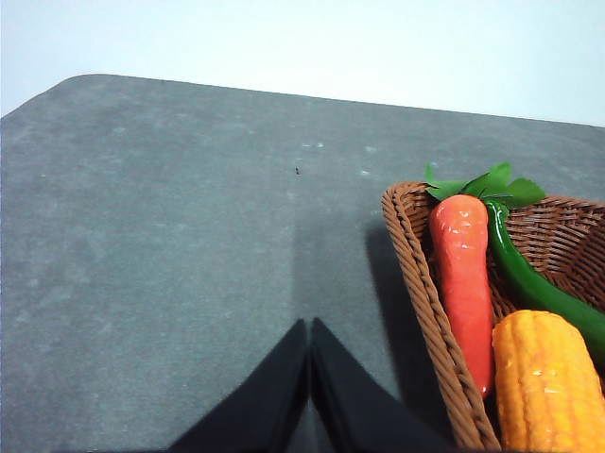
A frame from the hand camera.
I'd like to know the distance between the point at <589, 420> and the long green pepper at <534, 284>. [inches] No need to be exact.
Roughly 5 in
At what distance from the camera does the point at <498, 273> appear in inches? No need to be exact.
Roughly 12 in
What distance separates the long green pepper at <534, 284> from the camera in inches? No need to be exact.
Roughly 12 in
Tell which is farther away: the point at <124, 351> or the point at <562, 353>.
The point at <124, 351>
